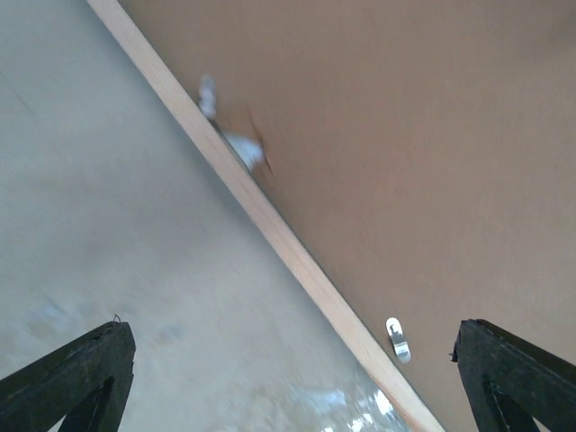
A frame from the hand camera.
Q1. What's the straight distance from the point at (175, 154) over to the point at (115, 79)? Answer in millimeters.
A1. 62 millimeters

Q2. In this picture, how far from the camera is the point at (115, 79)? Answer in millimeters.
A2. 220 millimeters

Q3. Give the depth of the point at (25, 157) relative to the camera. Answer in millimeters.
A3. 219 millimeters

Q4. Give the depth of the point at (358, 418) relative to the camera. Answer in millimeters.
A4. 212 millimeters

